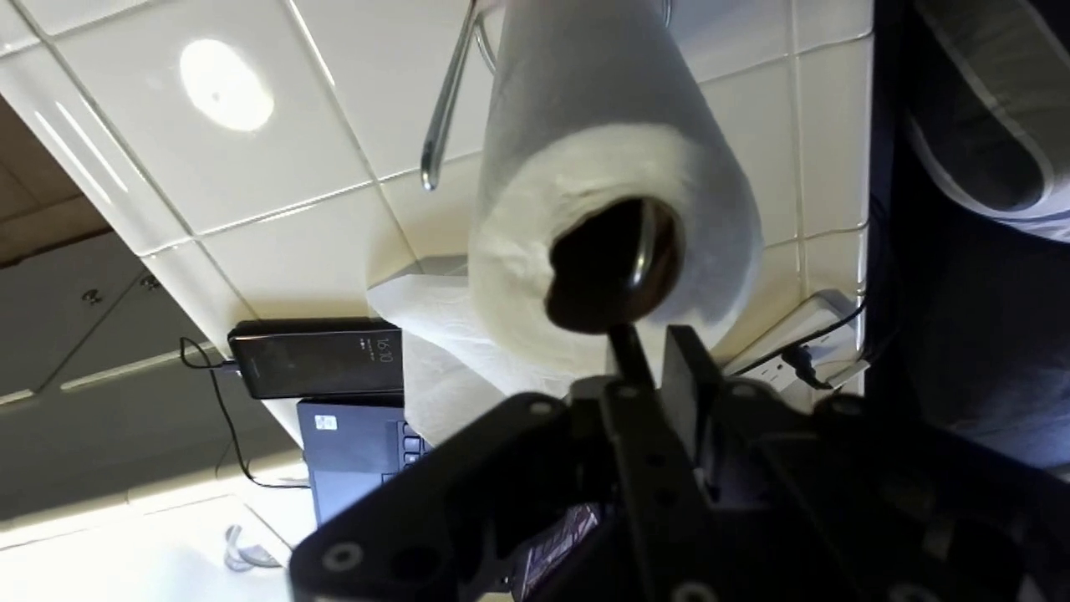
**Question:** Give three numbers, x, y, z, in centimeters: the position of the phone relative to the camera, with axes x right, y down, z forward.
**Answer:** (-19.3, 4.7, 54.2)

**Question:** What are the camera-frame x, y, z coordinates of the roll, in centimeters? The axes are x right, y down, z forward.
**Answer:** (1.7, -3.7, 15.1)

